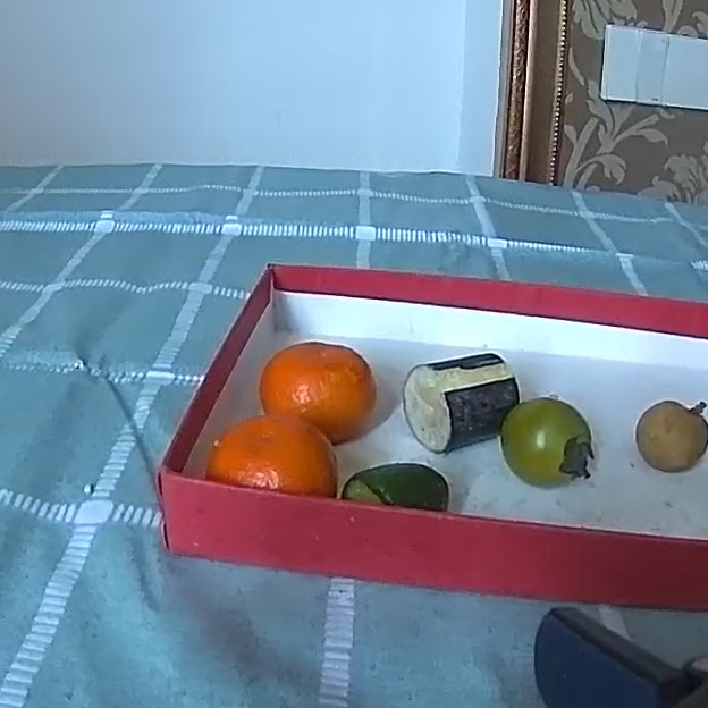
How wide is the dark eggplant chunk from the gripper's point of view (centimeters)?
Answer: 4.5 centimeters
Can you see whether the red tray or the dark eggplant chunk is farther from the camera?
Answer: the dark eggplant chunk
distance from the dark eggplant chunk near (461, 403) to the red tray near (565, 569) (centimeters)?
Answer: 8.4 centimeters
